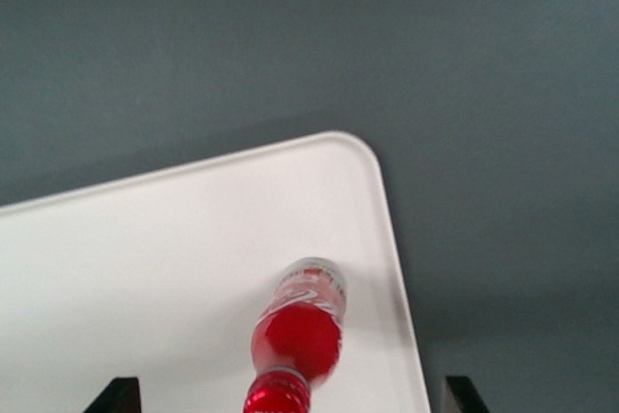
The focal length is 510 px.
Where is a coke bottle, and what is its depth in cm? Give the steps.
Position in the image: (296, 341)
Edges: (252, 345), (338, 356)
Size in the image = sqrt((338 - 252)^2 + (356 - 345)^2) = 87 px
Physical size: about 4.6 cm
Depth = focal length * physical size / size in the image = 510 * 4.6 / 87 = 27.0 cm
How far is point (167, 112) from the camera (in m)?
0.393
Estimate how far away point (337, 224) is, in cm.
39.5
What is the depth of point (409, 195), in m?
0.391
